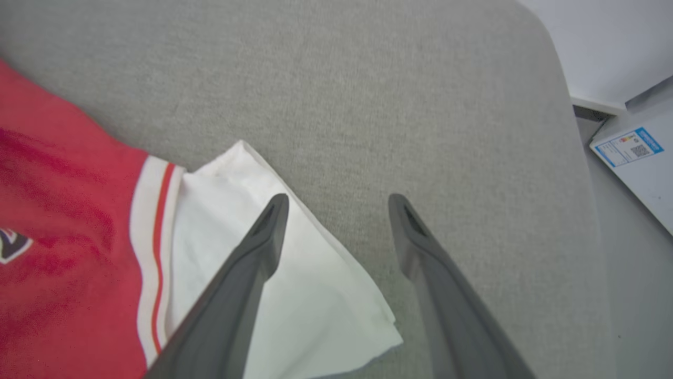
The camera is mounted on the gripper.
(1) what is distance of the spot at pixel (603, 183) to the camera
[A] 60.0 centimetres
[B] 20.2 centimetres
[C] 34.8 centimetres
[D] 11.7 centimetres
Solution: A
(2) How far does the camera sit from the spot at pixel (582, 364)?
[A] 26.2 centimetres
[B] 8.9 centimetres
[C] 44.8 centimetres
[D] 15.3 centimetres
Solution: D
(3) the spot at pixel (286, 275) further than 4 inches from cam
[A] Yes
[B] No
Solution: A
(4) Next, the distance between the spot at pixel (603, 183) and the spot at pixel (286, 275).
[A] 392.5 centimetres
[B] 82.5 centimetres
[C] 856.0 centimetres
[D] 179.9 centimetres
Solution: B
